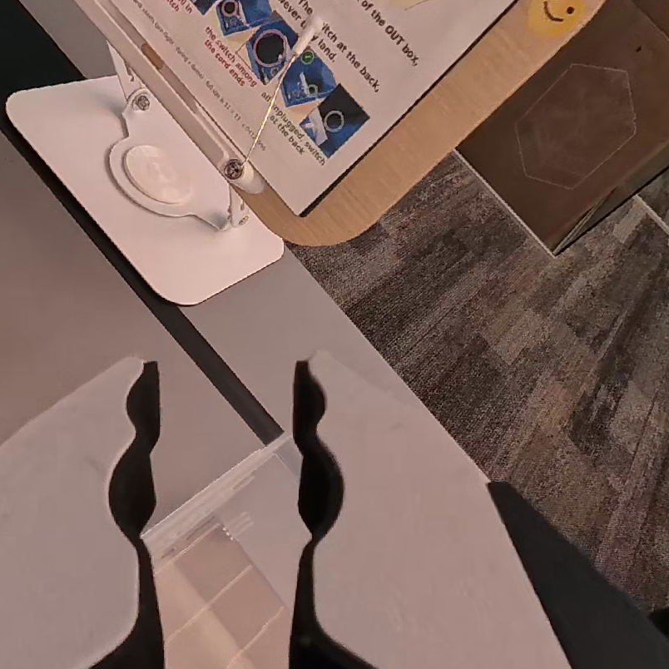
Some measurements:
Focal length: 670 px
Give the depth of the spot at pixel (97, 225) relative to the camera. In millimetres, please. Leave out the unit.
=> 509
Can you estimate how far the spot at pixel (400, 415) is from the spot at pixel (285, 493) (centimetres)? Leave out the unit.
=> 37.8
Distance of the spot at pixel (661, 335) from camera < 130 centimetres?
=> no
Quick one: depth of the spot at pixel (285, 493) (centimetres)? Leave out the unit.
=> 47.3
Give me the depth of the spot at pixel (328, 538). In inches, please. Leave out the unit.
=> 3.3
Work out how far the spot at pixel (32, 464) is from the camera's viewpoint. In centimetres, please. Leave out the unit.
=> 9.1
